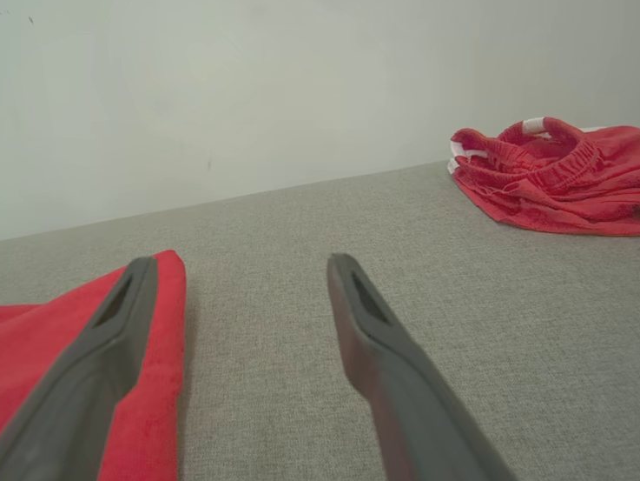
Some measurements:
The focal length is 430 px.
<question>Would you say the spot at pixel 102,117 or the spot at pixel 571,447 is farther from the camera?</question>
<answer>The spot at pixel 102,117</answer>
<question>Measure the straight-line distance from the spot at pixel 633,306 to the spot at pixel 339,159. No need to be exact.</question>
<answer>About 45 cm</answer>
<question>Find the distance between the spot at pixel 339,159 and the camera. No need to be exact.</question>
<answer>About 65 cm</answer>
<question>How distant is the spot at pixel 345,10 from the spot at pixel 102,117? No need to be exact.</question>
<answer>About 37 cm</answer>
<question>How much more depth does the spot at pixel 633,306 have than the spot at pixel 565,425? No need to be exact.</question>
<answer>About 6 cm</answer>
